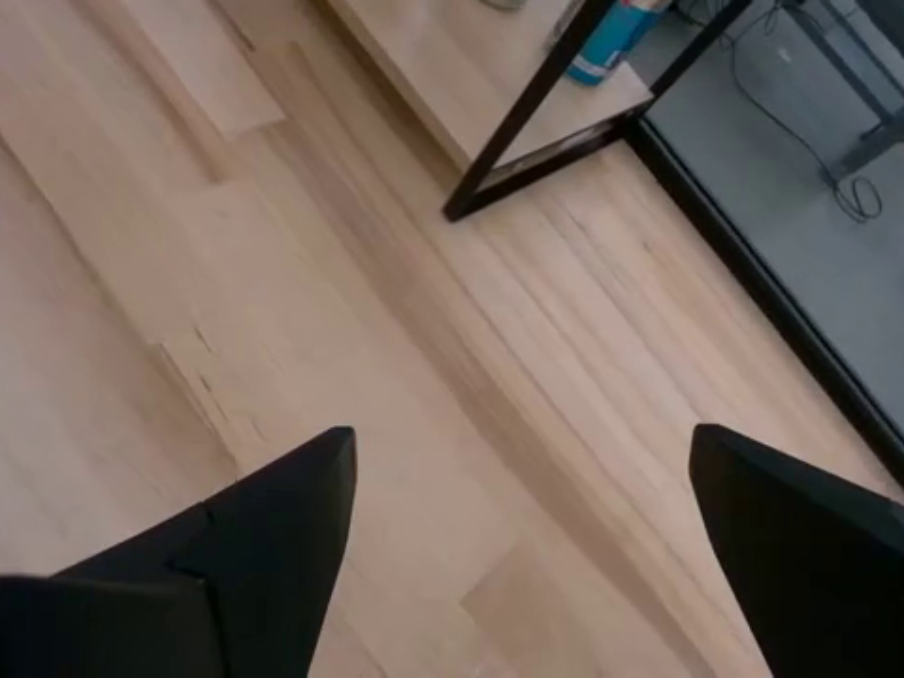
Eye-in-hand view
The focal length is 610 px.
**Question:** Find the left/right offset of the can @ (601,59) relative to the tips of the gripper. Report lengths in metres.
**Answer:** right 0.075 metres

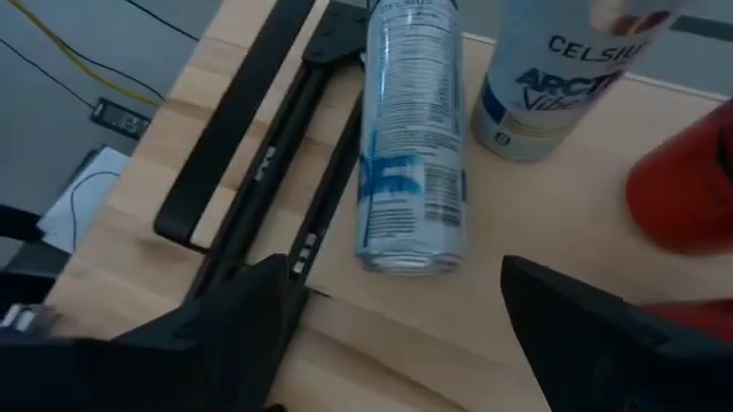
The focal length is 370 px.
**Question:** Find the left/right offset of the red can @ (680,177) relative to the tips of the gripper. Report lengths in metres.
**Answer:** right 0.135 metres

